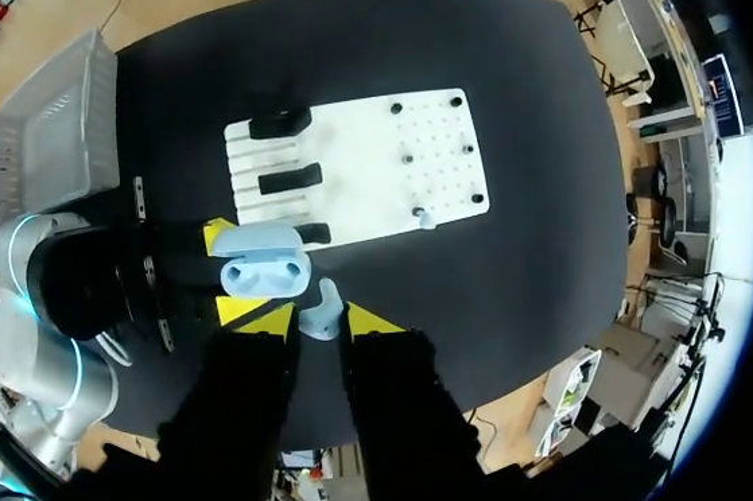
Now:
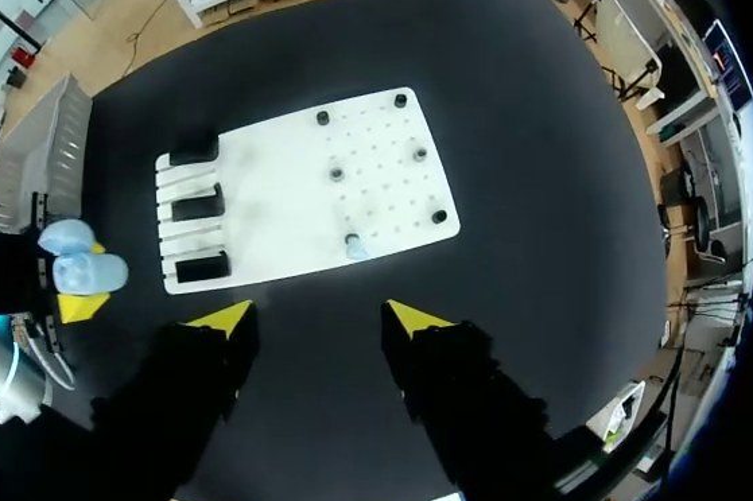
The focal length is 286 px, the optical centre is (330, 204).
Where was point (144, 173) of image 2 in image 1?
[201, 140]
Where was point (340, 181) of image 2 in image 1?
[408, 163]
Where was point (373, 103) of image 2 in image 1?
[434, 99]
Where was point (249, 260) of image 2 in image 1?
[337, 226]
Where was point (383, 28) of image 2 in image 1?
[439, 27]
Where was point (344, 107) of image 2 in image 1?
[410, 99]
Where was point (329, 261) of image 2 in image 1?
[398, 228]
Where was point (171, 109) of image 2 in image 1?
[232, 75]
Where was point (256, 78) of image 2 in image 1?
[327, 57]
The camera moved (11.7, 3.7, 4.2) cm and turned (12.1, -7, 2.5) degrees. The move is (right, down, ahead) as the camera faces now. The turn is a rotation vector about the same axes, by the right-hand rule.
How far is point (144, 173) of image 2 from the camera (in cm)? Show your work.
Match in image 1: (201, 140)
Lens distortion: too large to triangulate
Depth ~ 29.4 cm
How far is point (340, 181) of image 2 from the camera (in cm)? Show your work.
Match in image 1: (408, 163)
Lens distortion: small
Corrected for the turn = (408, 163) rotated by (-12.1, 7, -2.5) degrees = (446, 219)
Parallax in x = 446 - 340 = 106 px
Pixels from centre = 446 - 330 = 116 px
Depth = (focal length * move right - pixels from centre * move ahead) / parallax = (286 * 11.7 - 116 * 4.2) / 106 = (3346.2 - 487.2) / 106 = 2859 / 106 = 27.0 cm
